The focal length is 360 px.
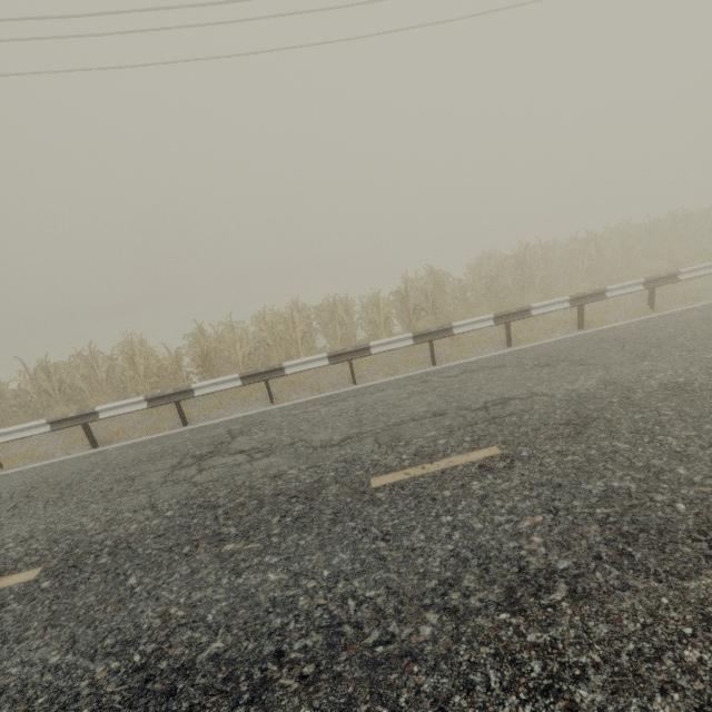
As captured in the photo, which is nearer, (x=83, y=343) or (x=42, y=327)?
(x=83, y=343)

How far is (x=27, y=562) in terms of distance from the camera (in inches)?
175

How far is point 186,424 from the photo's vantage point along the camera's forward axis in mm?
8250

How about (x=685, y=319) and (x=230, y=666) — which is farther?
(x=685, y=319)

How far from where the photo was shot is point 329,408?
7.15 m

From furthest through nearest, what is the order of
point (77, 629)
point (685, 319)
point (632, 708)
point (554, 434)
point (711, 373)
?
point (685, 319)
point (711, 373)
point (554, 434)
point (77, 629)
point (632, 708)

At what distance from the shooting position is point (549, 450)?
4547 millimetres

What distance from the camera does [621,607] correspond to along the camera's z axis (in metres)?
2.72

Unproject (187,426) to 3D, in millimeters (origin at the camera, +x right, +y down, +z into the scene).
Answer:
(-3858, 1617, 8148)

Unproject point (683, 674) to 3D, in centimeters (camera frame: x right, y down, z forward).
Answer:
(212, 206, 230)

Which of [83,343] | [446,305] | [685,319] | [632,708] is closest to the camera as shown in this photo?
[632,708]

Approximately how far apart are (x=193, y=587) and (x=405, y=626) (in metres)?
2.19

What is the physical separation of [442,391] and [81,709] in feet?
19.6

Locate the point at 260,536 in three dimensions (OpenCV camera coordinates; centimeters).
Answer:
(-109, 208, 409)

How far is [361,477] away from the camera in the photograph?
15.6ft

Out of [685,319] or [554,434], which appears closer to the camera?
[554,434]

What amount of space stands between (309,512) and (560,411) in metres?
3.92

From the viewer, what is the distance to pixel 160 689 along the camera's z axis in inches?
110

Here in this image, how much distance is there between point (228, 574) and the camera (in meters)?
3.68

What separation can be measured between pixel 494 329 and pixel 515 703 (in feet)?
30.9
